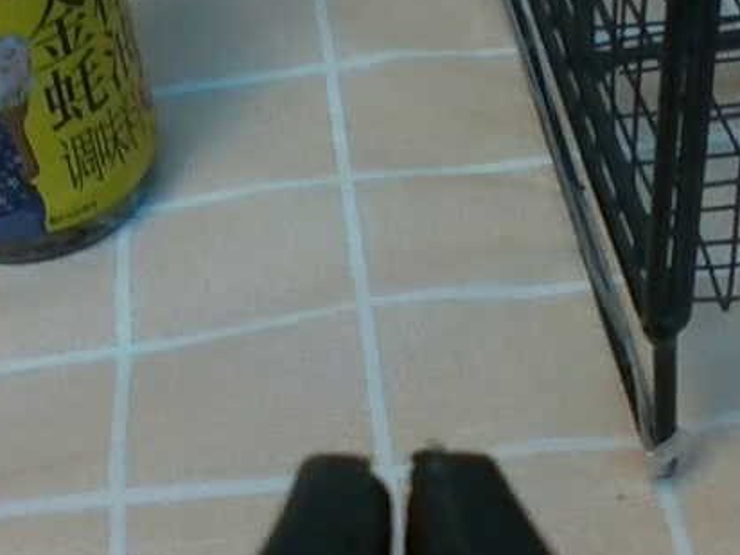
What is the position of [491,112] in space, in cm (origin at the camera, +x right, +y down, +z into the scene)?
(2.8, -3.9, 37.8)

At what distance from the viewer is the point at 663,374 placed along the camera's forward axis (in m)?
0.28

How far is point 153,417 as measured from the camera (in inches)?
12.61

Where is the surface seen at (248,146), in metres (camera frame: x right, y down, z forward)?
(-0.028, -0.031, 0.375)

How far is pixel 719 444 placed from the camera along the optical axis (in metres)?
0.31

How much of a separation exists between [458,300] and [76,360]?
79 mm

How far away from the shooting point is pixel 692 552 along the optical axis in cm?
29.0

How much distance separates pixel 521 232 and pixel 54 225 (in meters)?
0.10

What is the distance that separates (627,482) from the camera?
0.988 ft

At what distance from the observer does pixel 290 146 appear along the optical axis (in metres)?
0.38

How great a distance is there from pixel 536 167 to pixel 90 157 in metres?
0.10

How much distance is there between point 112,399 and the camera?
324 mm

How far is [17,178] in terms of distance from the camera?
1.088 ft

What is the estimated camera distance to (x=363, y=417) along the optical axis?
1.039 ft

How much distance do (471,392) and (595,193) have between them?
0.152 feet

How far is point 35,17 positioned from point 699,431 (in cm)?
14.9

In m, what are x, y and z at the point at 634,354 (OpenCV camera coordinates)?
(0.050, 0.014, 0.306)

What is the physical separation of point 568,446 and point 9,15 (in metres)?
0.13
